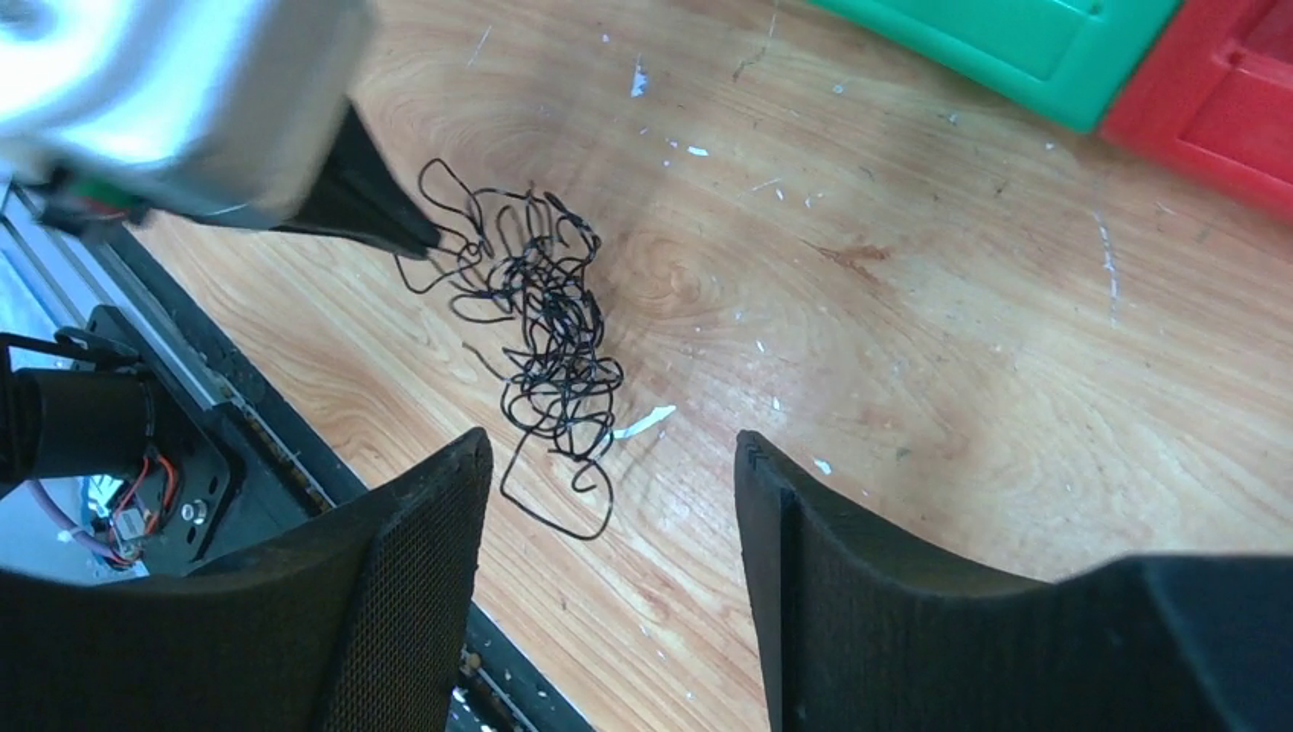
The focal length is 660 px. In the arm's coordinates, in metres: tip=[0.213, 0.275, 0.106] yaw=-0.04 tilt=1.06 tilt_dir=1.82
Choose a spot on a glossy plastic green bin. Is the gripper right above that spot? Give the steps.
Glossy plastic green bin: pixel (1057, 52)
Going straight down, the gripper lands at: (748, 445)
Error right in the image ~ 0.097 m
Error up in the image ~ 0.097 m
Image right, in the arm's axes = (cos(yaw), sin(yaw)) = (cos(-0.04), sin(-0.04)) = (0.999, -0.040)
Image up, in the arm's axes = (-sin(yaw), cos(yaw)) = (0.040, 0.999)
Move = error right * image right + error up * image up = 0.097 * (0.999, -0.040) + 0.097 * (0.040, 0.999) = (0.101, 0.093) m
Target = tip + move = (0.213, 0.275) + (0.101, 0.093) = (0.314, 0.368) m
Length of the move = sqrt(0.101**2 + 0.093**2) = 0.137 m
Lined up (within 0.02 m)? 0.137 >= 0.02, so no
